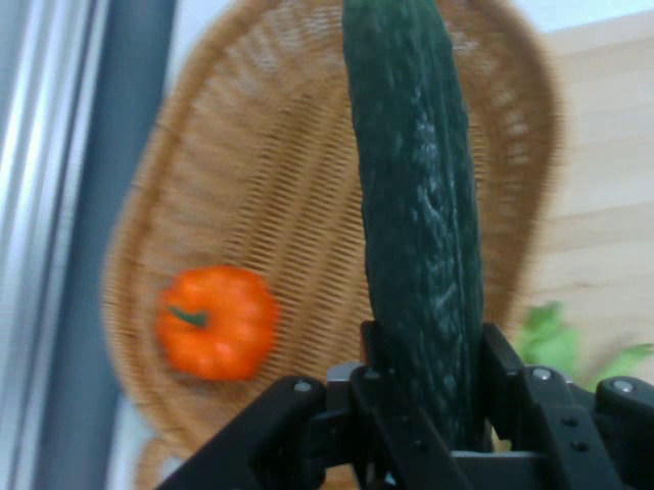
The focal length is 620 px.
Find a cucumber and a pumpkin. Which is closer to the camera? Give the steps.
Cucumber: at (420, 225), depth ≈ 15.2 cm
Pumpkin: at (217, 323), depth ≈ 41.7 cm
Compare the depths: 15.2 < 41.7
Closer to the camera: cucumber
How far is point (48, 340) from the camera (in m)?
0.62
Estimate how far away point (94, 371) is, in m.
0.61
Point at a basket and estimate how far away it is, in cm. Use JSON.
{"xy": [267, 184], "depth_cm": 47.6}
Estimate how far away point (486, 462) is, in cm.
10.7
